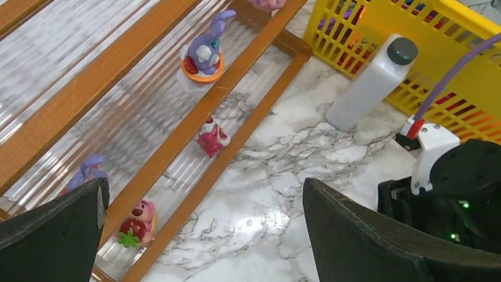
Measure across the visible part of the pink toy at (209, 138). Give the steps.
Physical size ≈ 4.0 cm
Edge pixels: (201, 146), (221, 128)
Size in pixels = √((221 - 201)² + (146 - 128)²) = 27 px
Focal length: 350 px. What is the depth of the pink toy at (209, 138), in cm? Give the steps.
Depth = focal length × physical size / size in pixels = 350 × 4.0 / 27 = 51.9 cm
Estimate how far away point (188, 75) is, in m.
0.365
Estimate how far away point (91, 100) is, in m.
0.242
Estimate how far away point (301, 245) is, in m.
0.508
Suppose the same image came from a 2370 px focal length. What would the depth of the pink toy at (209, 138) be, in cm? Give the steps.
Depth = focal length × physical size / size in pixels = 2370 × 4.0 / 27 = 351.1 cm
